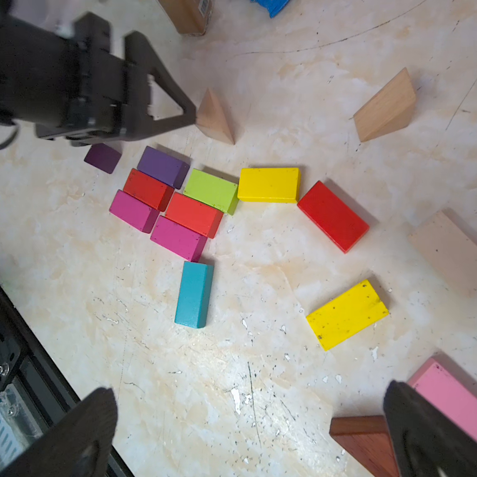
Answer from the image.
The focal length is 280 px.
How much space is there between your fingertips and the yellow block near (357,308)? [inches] 6.5 inches
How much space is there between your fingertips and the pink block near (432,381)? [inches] 7.2 inches
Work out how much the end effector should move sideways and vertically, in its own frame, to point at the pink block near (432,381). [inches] right by 5.3 inches, down by 3.7 inches
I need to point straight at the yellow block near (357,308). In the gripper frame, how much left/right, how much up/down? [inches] right by 3.5 inches, down by 2.5 inches
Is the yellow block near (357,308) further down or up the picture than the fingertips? up
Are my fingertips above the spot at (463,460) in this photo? yes
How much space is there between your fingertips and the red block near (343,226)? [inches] 7.3 inches
